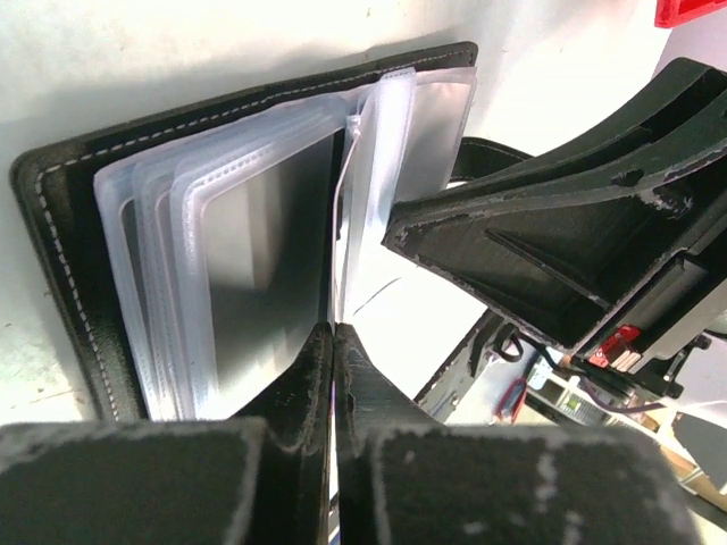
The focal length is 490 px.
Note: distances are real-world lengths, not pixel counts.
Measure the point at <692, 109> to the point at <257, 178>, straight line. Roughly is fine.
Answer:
Measured point to point, the point at <692, 109> and the point at <257, 178> are 15 centimetres apart.
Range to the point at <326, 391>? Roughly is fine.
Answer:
Seen from the camera, the point at <326, 391> lies at a depth of 9 centimetres.
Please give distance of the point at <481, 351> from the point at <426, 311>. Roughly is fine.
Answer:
The direct distance between the point at <481, 351> and the point at <426, 311> works out to 16 centimetres.
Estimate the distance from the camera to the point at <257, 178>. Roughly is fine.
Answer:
The distance between the lens and the point at <257, 178> is 11 centimetres.
